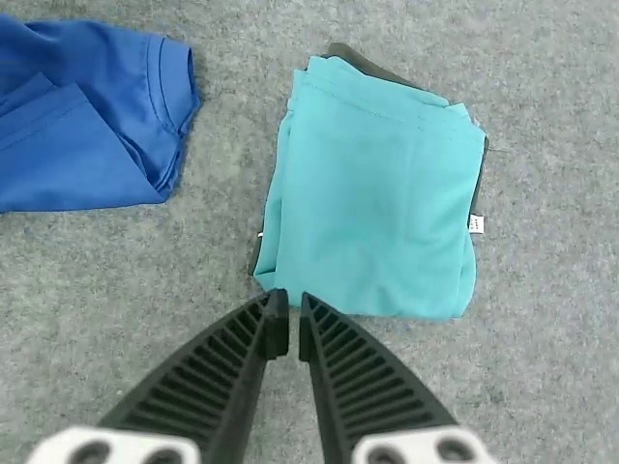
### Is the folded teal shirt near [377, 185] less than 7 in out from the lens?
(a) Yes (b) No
b

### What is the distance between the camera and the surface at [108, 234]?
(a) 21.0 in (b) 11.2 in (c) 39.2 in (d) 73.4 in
b

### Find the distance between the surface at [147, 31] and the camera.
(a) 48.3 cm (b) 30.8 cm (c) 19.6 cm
b

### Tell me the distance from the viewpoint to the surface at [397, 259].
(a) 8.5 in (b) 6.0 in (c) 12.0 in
c

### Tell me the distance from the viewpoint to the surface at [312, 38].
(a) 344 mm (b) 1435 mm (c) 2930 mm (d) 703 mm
a

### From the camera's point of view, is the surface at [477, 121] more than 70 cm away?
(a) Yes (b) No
b

